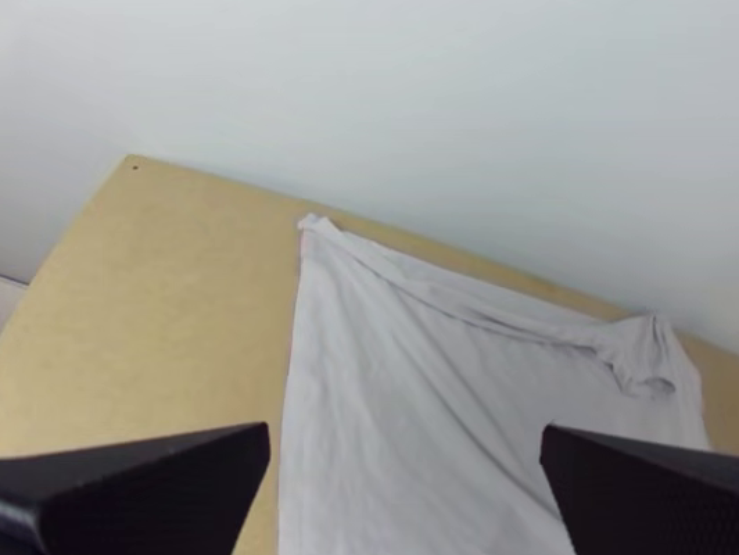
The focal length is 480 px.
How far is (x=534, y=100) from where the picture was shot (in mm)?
515

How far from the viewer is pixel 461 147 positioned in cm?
56.7

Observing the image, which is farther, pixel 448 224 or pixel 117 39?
pixel 448 224

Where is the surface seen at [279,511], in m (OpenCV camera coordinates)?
(-0.073, 0.181, 0.339)

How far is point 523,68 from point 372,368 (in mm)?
371

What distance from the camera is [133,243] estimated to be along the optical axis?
475mm

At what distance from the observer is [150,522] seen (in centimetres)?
6.0

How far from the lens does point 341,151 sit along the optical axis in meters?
0.581

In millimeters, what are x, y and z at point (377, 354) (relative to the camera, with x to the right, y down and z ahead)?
(8, 78, 482)

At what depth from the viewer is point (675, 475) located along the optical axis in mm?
53

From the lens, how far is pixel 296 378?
431mm

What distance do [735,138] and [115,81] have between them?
826 mm

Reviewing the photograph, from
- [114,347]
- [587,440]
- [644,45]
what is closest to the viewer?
[587,440]

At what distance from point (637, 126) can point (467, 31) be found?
0.250 metres

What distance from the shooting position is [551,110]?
521mm

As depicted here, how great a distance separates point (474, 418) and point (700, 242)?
498 mm

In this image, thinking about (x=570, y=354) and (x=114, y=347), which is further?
(x=570, y=354)

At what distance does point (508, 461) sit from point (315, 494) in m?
0.198

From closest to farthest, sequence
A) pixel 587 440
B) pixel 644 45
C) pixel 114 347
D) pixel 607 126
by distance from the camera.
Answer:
pixel 587 440 → pixel 114 347 → pixel 644 45 → pixel 607 126

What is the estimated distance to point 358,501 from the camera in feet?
1.198

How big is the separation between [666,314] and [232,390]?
2.429ft

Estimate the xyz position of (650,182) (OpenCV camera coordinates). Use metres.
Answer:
(0.385, -0.139, 0.574)
